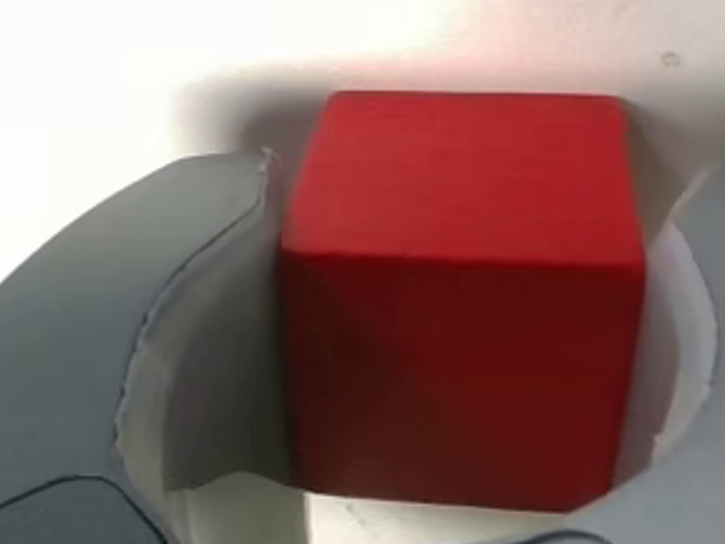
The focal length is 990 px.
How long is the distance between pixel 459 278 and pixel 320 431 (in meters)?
0.027

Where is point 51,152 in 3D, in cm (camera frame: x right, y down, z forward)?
(-4.9, -1.9, 15.1)

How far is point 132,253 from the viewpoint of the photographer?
0.098 metres

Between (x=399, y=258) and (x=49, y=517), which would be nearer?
(x=49, y=517)

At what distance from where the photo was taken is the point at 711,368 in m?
0.077

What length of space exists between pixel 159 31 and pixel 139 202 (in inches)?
1.62

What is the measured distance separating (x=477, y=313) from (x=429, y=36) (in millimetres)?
44

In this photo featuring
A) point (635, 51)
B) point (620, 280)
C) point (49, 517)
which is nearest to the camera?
point (49, 517)

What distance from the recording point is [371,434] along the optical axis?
118mm

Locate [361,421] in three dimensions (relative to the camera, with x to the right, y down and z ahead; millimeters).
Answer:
(0, 18, 117)

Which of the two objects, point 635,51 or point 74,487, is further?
point 635,51

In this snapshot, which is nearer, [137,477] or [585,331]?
[137,477]

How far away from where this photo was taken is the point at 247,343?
0.106 meters

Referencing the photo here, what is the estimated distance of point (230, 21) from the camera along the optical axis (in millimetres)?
135

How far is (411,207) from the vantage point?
0.368 ft

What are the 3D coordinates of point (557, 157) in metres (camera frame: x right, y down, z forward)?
(0.023, -0.014, 0.120)

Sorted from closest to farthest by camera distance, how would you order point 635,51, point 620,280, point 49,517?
point 49,517
point 620,280
point 635,51

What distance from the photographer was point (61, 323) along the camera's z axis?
89 mm

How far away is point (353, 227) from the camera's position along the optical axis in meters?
0.109

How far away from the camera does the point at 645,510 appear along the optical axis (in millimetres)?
66

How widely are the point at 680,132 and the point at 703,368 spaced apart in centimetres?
6.8

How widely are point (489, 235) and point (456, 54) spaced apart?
0.037 metres

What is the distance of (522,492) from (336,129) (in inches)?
2.01
